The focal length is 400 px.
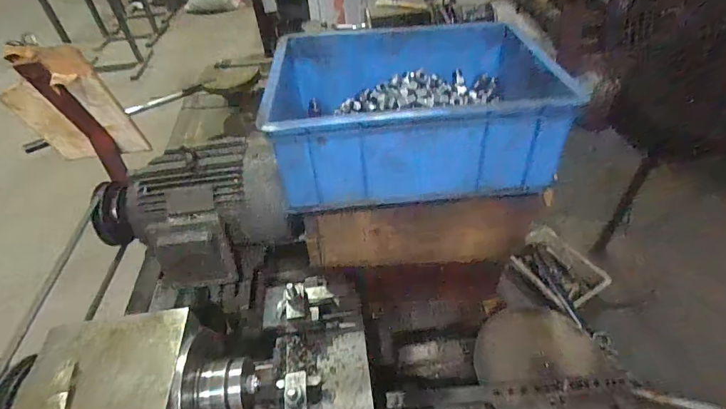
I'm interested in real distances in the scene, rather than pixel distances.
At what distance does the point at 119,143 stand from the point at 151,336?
0.603 metres

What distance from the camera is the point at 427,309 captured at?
32.20 inches

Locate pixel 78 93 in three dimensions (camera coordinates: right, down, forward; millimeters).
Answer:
(-552, -215, 780)

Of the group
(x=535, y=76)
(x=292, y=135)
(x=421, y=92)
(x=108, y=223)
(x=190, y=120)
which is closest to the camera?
(x=292, y=135)

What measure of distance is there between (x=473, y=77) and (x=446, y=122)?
27.2 cm

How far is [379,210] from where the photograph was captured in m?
0.596

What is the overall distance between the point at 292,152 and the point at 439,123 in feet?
0.614

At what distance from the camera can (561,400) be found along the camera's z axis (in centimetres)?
55.4

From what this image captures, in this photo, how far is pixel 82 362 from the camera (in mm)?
474

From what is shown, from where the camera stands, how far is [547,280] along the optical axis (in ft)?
2.652

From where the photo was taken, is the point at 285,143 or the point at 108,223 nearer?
the point at 285,143

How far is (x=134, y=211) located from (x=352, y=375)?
47.7 cm

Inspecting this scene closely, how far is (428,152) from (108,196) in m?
0.634

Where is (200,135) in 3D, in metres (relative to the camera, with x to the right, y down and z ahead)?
(-0.551, -0.236, 1.363)

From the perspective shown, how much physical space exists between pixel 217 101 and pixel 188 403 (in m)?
1.215

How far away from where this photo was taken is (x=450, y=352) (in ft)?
2.077

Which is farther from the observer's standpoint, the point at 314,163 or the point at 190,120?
the point at 190,120

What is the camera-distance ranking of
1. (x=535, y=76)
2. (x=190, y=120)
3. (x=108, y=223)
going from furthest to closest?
1. (x=190, y=120)
2. (x=108, y=223)
3. (x=535, y=76)

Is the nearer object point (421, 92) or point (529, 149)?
point (529, 149)

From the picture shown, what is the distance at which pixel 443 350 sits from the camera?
63.6 centimetres

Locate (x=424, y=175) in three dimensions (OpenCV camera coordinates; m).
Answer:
(0.086, -0.040, 0.551)

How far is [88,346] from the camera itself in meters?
0.487

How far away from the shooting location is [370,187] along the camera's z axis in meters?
0.556
